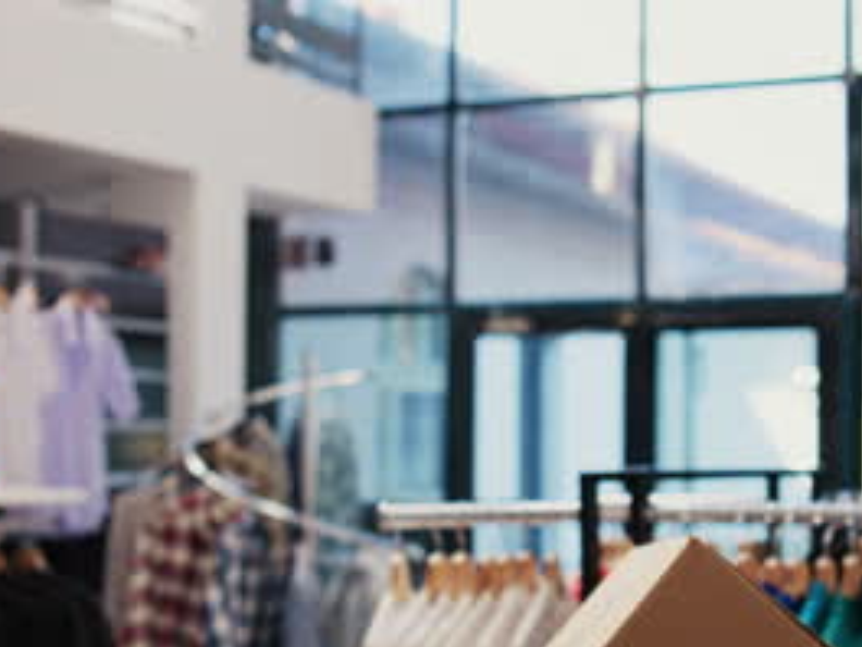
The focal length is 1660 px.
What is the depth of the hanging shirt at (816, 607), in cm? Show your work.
Edge pixels: (826, 583), (804, 626)
Real span ≈ 8.6 cm
Span in pixels = √((826 − 804)² + (626 − 583)²) = 48 px
Depth = focal length × real span ÷ span in pixels = 1660 × 8.6 ÷ 48 = 297.4 cm
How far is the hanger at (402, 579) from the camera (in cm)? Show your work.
Edge pixels: (400, 553), (400, 600)
Real span ≈ 9.4 cm
Span in pixels = 600 − 553 = 47 px
Depth = focal length × real span ÷ span in pixels = 1660 × 9.4 ÷ 47 = 332.0 cm
